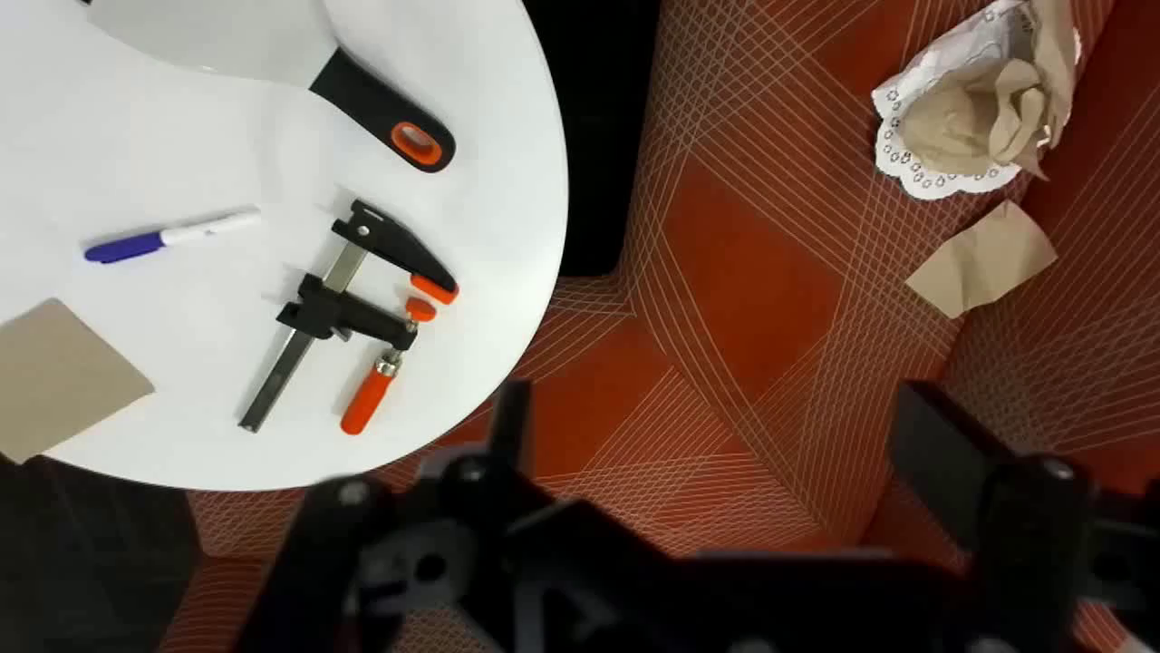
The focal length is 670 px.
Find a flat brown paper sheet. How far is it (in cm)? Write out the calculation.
Pixel: (68, 381)
Endpoints: (19, 314), (82, 430)
Size in pixels = √((82 - 19)² + (430 - 314)²) = 132 px
True size ≈ 11.9 cm
Depth = focal length × true size / size in pixels = 670 × 11.9 / 132 = 60.4 cm
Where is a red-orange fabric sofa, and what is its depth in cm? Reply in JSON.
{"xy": [816, 318], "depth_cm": 99.0}
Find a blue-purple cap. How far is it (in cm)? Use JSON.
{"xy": [129, 248], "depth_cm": 51.4}
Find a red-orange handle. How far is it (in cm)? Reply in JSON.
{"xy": [368, 401], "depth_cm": 60.9}
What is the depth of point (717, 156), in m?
0.860
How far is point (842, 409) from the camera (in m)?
1.086
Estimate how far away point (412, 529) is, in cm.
11.0
